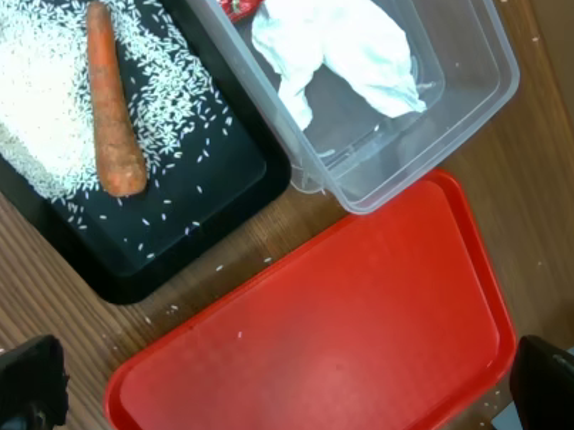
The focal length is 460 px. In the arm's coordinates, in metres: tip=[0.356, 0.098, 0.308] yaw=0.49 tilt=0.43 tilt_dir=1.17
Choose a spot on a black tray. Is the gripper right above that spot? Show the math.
Black tray: at (244, 172)
Spot straight below the gripper: (163, 168)
Gap right in the image ≈ 0.070 m
Gap up in the image ≈ -0.007 m
Image right, in the arm's axes = (cos(yaw), sin(yaw)) = (cos(0.49), sin(0.49)) = (0.882, 0.471)
Image up, in the arm's axes = (-sin(yaw), cos(yaw)) = (-0.471, 0.882)
Move = gap right · image right + gap up · image up = 0.070 · (0.882, 0.471) + (-0.007) · (-0.471, 0.882) = (0.065, 0.027) m
Goal = tip + move = (0.356, 0.098) + (0.065, 0.027) = (0.421, 0.125) m
Distance to move = √(0.065² + 0.027²) = 0.070 m
Lined up (within 0.02 m)? 0.070 ≥ 0.02, so no
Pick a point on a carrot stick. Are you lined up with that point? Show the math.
Carrot stick: at (117, 153)
Spot straight below the gripper: (163, 168)
Gap right in the image ≈ -0.035 m
Gap up in the image ≈ 0.017 m
Image right, in the arm's axes = (cos(yaw), sin(yaw)) = (cos(0.49), sin(0.49)) = (0.882, 0.471)
Image up, in the arm's axes = (-sin(yaw), cos(yaw)) = (-0.471, 0.882)
Move = gap right · image right + gap up · image up = -0.035 · (0.882, 0.471) + 0.017 · (-0.471, 0.882) = (-0.039, -0.001) m
Goal = tip + move = (0.356, 0.098) + (-0.039, -0.001) = (0.317, 0.097) m
Distance to move = √((-0.039)² + (-0.001)²) = 0.039 m
Lined up (within 0.02 m)? 0.039 ≥ 0.02, so no
